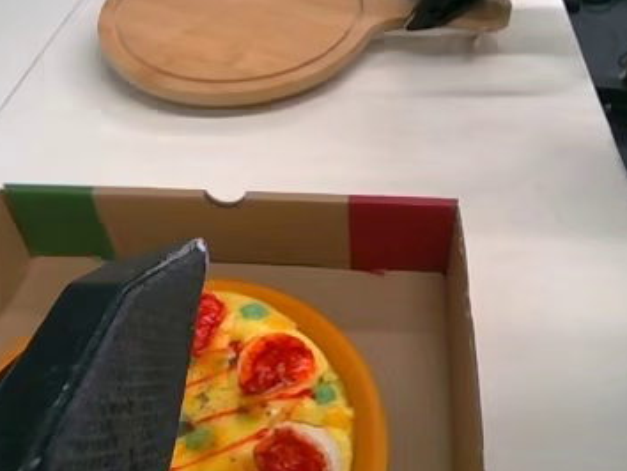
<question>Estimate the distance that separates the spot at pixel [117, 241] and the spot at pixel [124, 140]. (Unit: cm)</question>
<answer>The direct distance between the spot at pixel [117, 241] and the spot at pixel [124, 140] works out to 10.4 cm.</answer>
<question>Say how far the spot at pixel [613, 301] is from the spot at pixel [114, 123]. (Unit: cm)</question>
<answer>Taking depth into account, the spot at pixel [613, 301] and the spot at pixel [114, 123] are 31.4 cm apart.</answer>
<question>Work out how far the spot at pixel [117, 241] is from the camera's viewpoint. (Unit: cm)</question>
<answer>The z-distance from the camera to the spot at pixel [117, 241] is 35.4 cm.</answer>
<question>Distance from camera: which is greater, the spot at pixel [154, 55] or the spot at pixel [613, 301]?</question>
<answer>Looking at the spot at pixel [154, 55] and the spot at pixel [613, 301], the one further back is the spot at pixel [154, 55].</answer>
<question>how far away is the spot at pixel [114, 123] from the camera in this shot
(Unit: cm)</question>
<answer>In camera coordinates, the spot at pixel [114, 123] has a depth of 45.2 cm.</answer>
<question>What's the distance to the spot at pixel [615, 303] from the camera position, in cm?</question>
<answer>The depth of the spot at pixel [615, 303] is 32.7 cm.</answer>
